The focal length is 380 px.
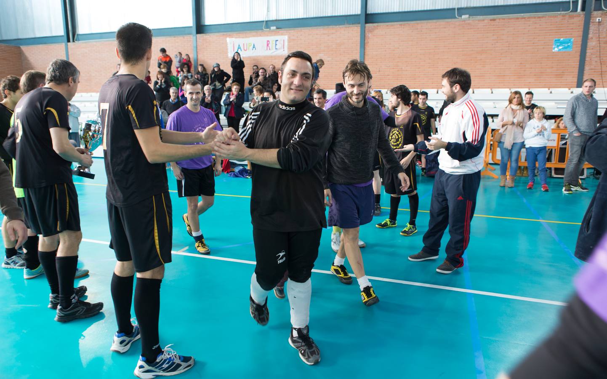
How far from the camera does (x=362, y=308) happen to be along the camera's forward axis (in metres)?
3.49

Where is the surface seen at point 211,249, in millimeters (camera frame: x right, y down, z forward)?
(-1179, 764, 4934)

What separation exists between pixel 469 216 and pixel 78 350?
12.3 feet

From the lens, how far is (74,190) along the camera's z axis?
3420mm

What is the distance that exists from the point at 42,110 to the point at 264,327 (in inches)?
97.6

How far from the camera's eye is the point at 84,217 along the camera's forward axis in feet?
20.9

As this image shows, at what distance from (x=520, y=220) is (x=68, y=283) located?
248 inches

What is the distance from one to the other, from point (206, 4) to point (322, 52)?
570cm

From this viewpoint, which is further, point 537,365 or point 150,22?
point 150,22

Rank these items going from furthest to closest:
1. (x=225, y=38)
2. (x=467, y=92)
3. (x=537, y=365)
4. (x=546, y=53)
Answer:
(x=225, y=38) > (x=546, y=53) > (x=467, y=92) > (x=537, y=365)

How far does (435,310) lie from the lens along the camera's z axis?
3.45 meters

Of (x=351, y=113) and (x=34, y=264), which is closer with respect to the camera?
(x=351, y=113)

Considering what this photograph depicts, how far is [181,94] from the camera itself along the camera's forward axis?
12352 mm

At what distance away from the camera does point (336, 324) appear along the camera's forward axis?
3232mm

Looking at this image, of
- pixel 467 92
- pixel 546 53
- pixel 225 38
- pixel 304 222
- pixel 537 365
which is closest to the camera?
pixel 537 365

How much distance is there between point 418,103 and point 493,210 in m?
4.45

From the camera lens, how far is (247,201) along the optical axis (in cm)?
746

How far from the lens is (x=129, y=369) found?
104 inches

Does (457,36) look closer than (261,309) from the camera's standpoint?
No

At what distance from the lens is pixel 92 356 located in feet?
9.09

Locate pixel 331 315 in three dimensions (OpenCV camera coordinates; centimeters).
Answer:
(25, 110, 338)

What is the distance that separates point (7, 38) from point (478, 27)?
23212 mm

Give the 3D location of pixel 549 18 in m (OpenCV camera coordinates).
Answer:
(8.34, -5.80, 13.07)
